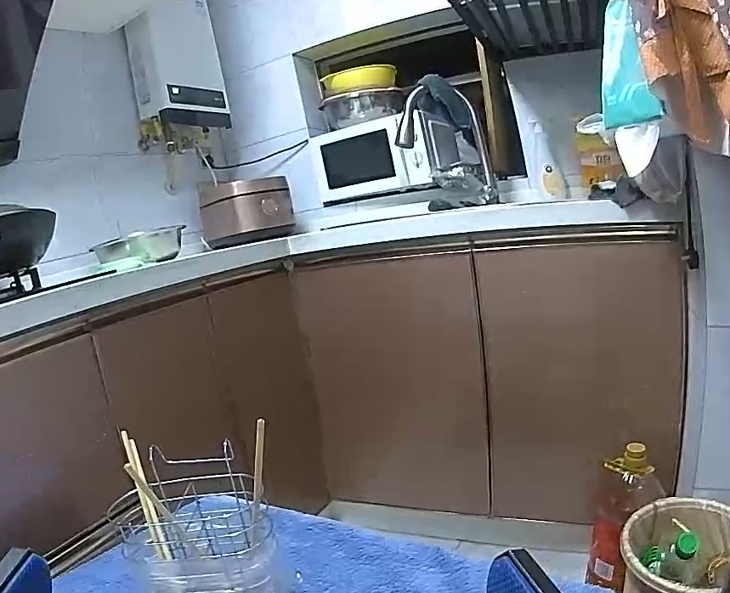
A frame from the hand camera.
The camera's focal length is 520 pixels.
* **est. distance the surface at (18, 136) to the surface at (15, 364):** 78.9cm
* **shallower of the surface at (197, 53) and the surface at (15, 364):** the surface at (15, 364)
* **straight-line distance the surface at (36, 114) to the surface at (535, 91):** 141.7cm
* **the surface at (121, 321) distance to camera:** 78.9cm
